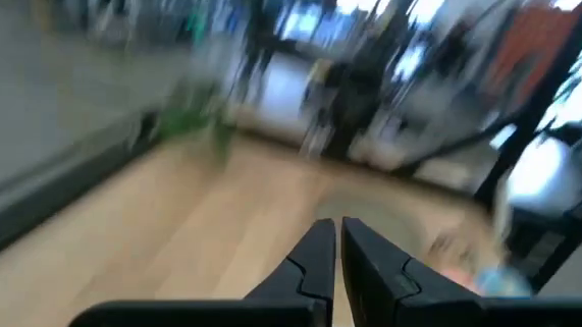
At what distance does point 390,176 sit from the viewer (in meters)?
0.77

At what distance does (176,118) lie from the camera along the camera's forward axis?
25.94 inches

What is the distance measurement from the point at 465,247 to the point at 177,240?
46.8 cm

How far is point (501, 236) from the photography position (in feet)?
2.10

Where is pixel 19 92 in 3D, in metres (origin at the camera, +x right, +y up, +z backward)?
(-1.950, 0.513, -2.440)

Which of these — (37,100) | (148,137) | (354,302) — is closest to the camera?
(354,302)

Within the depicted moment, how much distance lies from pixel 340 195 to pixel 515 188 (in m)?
0.42

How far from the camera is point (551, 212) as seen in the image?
0.74 meters

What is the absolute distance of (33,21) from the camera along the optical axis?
3657mm

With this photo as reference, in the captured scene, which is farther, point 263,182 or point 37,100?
point 37,100

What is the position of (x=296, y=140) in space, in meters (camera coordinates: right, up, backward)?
(0.013, 0.057, -0.810)

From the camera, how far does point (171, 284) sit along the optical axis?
1.344ft

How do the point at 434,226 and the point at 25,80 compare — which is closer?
the point at 434,226

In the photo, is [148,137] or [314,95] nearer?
[314,95]

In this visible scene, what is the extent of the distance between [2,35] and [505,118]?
13.809ft

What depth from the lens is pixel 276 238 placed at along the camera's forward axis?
1.688ft

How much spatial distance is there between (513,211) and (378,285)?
0.82 meters

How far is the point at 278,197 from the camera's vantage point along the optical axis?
611 millimetres

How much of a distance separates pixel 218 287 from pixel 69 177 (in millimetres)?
315

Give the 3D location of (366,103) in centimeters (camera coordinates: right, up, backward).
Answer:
(13.5, 10.7, -58.5)

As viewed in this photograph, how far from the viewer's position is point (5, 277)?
0.38 m

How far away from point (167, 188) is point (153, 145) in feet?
0.51

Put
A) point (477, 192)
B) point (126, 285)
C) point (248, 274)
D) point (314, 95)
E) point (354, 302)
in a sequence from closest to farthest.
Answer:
1. point (354, 302)
2. point (126, 285)
3. point (248, 274)
4. point (314, 95)
5. point (477, 192)
